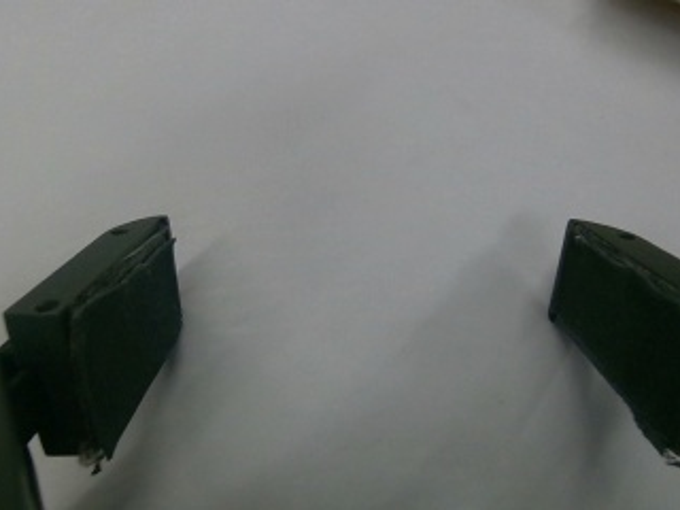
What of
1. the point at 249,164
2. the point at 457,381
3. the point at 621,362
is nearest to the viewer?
the point at 621,362

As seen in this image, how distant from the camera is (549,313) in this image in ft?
0.323

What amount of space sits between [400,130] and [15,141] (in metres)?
0.103

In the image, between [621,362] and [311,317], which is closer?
[621,362]

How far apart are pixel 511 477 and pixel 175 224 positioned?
9.2 cm

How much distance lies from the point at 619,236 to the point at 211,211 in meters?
0.088

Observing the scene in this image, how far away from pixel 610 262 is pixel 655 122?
0.076 m

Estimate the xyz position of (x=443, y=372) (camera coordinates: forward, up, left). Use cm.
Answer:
(9.9, -2.5, -2.2)

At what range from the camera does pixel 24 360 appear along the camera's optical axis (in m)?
0.062

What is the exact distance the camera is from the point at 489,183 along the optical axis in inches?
4.72

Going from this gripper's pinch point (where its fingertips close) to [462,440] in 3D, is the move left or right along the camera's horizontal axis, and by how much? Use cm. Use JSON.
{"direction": "right", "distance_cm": 2.1}

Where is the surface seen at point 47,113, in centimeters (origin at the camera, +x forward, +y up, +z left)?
(12.5, 3.9, 8.0)

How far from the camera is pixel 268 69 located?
13.4 centimetres

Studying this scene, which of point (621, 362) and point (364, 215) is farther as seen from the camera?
point (364, 215)

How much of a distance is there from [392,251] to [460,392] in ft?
0.115

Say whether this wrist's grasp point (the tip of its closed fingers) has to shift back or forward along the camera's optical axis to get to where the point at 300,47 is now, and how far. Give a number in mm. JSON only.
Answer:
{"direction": "forward", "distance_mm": 31}

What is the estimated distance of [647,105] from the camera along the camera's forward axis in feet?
0.434

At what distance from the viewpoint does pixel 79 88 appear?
129 mm

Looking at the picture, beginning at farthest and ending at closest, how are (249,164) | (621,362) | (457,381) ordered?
(249,164), (457,381), (621,362)

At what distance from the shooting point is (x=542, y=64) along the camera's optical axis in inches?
5.42

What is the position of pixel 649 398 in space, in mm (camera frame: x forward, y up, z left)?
(72, -23, -48)

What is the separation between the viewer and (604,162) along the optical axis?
0.124 m

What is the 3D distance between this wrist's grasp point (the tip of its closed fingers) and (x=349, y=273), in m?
0.009

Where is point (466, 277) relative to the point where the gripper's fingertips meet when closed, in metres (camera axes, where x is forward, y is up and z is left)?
(0.001, -0.010, -0.026)

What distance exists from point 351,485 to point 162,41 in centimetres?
13.2

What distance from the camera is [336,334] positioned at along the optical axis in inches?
4.00
